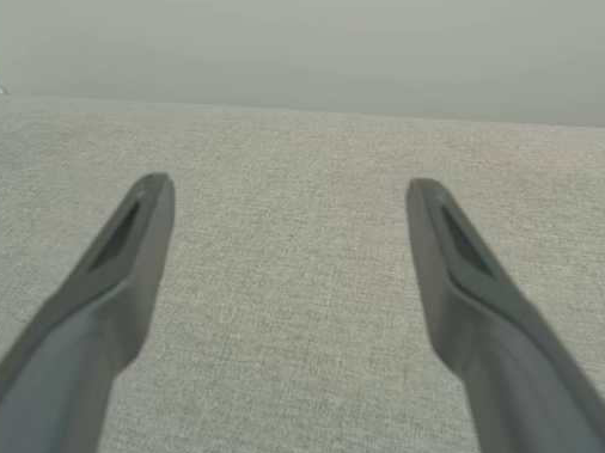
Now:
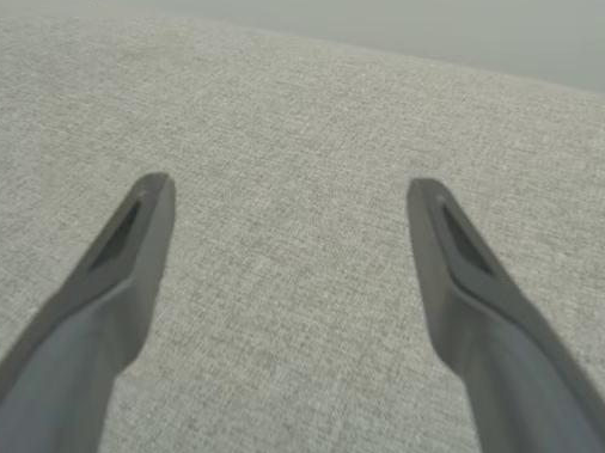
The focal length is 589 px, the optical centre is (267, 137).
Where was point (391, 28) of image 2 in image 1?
[260, 88]
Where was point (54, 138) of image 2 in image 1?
[26, 197]
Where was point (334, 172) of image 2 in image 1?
[219, 189]
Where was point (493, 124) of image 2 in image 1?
[318, 146]
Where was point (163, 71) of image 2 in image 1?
[92, 142]
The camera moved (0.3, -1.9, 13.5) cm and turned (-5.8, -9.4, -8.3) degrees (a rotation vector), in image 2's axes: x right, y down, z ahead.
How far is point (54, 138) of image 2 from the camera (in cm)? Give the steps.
In image 1: (26, 197)
Lens distortion: small
With the camera's turn undone = (26, 197) rotated by (5.8, 9.4, 8.3) degrees = (131, 109)
Disparity in x = 131 - 54 = 77 px
Pixels from centre = 131 - 267 = -136 px
Depth = (focal length * move right - pixels from centre * move ahead) / disparity = (589 * 0.3 - (-136) * 13.5) / 77 = (176.7 - (-1836)) / 77 = 2012.7 / 77 = 26.1 cm
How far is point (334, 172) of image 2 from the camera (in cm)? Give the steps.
In image 1: (219, 189)
Lens distortion: small
With the camera's turn undone = (219, 189) rotated by (5.8, 9.4, 8.3) degrees = (313, 129)
Disparity in y = 129 - 172 = -43 px
Pixels from centre = 129 - 137 = -8 px
Depth = (focal length * move down - pixels from centre * move ahead) / disparity = (589 * (-1.9) - (-8) * 13.5) / (-43) = (-1119.1 - (-108)) / (-43) = -1011.1 / (-43) = 23.5 cm
